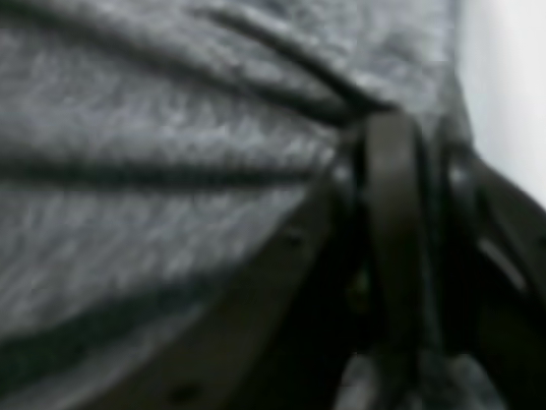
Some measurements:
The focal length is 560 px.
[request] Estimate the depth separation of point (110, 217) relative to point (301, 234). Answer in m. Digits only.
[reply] 0.081
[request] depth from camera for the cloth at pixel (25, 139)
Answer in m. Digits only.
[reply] 0.179
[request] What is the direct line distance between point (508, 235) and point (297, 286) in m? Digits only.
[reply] 0.033
